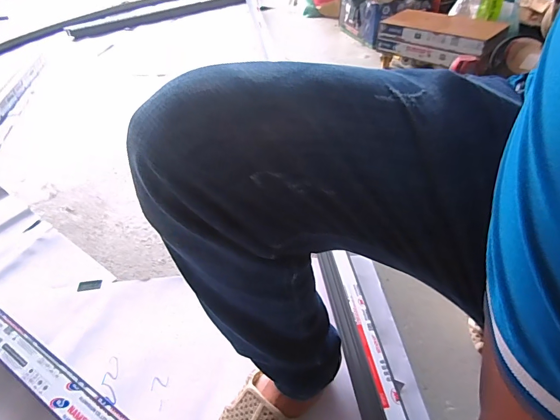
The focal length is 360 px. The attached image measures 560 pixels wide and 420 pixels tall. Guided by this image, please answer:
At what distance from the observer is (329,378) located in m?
0.500

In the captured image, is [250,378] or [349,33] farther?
[349,33]

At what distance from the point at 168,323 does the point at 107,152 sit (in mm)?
793

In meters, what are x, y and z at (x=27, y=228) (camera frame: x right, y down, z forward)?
(-0.682, 0.050, 0.937)

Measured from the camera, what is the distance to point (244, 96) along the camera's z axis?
0.249m

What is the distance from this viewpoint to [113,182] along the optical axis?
1108mm

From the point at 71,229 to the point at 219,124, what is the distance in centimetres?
86.8

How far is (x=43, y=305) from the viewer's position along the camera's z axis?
752 millimetres

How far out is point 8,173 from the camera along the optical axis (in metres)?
1.135

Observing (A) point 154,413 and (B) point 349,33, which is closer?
(A) point 154,413

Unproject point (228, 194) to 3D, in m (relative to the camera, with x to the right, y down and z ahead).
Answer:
(-0.038, -0.012, 0.262)

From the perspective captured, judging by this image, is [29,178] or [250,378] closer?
[250,378]

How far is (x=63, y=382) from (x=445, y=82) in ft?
2.244

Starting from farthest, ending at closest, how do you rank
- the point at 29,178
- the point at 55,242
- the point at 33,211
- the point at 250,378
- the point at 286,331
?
the point at 29,178 → the point at 33,211 → the point at 55,242 → the point at 250,378 → the point at 286,331

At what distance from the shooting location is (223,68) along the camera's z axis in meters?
0.266

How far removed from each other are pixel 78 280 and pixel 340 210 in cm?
73.8

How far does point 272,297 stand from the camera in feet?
1.139

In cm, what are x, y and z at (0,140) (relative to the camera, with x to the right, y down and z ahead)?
(-107.3, -26.8, 132.9)

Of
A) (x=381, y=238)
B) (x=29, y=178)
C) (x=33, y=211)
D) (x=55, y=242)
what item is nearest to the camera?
(x=381, y=238)

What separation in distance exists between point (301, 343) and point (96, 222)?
29.58 inches

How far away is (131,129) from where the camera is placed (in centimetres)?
26.4

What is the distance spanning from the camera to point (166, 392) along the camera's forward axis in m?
0.621

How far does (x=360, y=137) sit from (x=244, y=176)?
0.097m
